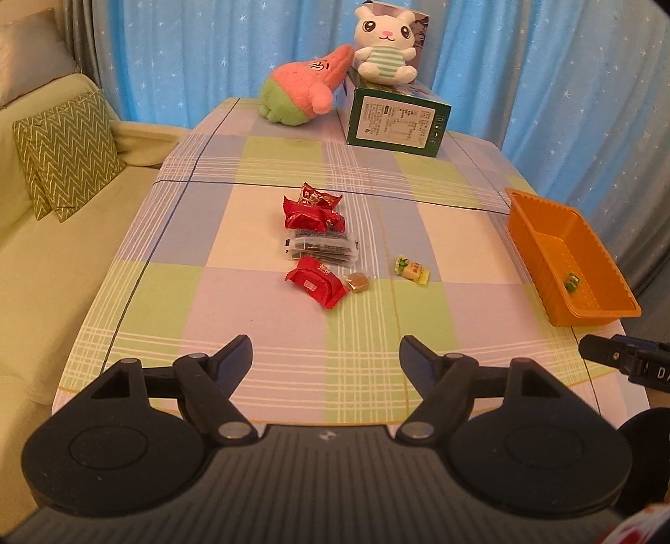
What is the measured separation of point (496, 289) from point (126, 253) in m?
0.505

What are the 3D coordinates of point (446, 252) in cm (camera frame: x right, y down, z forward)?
(17.5, -1.8, 43.3)

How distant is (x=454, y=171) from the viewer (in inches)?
24.34

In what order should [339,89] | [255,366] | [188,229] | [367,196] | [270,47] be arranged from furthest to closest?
[270,47] → [339,89] → [367,196] → [188,229] → [255,366]

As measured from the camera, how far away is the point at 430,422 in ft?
0.204

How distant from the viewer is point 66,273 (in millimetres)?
681

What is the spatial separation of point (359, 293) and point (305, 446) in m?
0.308

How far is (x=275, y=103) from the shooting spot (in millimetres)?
606

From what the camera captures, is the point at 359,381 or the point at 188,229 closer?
the point at 359,381

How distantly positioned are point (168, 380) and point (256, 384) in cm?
20.1

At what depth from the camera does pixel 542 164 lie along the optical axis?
84.8 centimetres

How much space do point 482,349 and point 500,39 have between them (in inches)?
34.53

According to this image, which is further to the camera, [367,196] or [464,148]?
[464,148]

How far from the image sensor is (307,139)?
2.002 ft

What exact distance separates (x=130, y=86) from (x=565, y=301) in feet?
5.163

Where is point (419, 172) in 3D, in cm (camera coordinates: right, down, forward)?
(18.5, -18.4, 58.4)

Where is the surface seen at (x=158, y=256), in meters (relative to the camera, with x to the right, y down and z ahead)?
(-0.212, -0.011, 0.353)

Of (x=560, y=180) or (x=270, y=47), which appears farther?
(x=560, y=180)

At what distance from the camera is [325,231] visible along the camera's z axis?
1.338ft

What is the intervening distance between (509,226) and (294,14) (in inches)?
33.36

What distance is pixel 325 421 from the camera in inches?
10.05

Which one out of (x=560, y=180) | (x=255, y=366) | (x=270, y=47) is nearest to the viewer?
(x=255, y=366)

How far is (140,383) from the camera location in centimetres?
7.2
